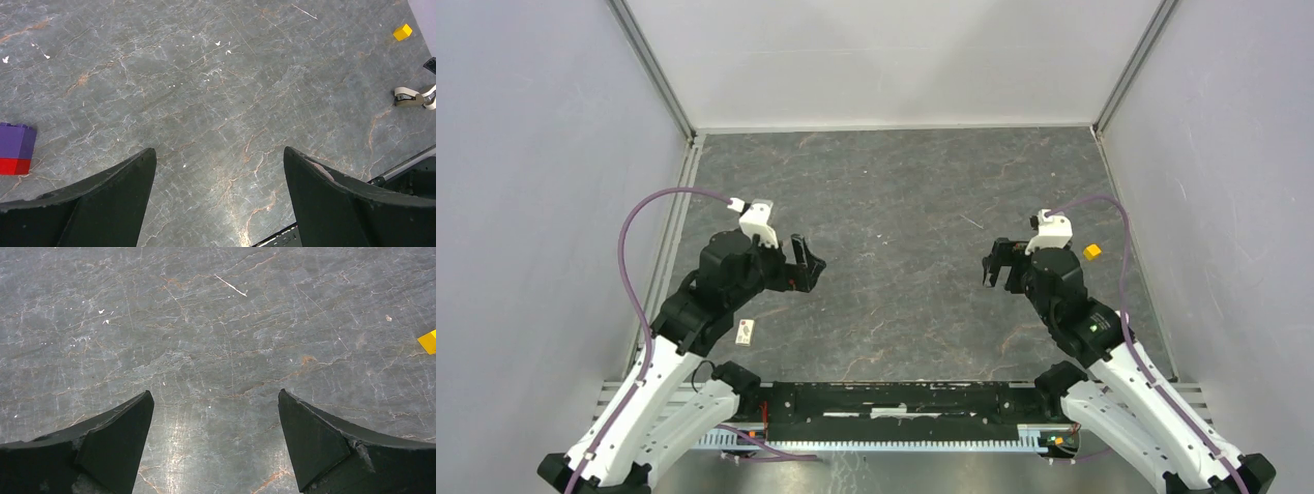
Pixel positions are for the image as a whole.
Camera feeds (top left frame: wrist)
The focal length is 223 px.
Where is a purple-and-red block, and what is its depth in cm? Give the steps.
Position in the image: (16, 149)
Endpoints: (18, 123), (18, 175)
Size in the image = 175 - 123 = 52 px
Actual size ≈ 6.2 cm
Distance = focal length × actual size / size in the image = 223 × 6.2 / 52 = 26.6 cm
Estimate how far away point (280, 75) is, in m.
0.437
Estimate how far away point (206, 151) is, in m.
0.365
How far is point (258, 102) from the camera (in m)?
0.411
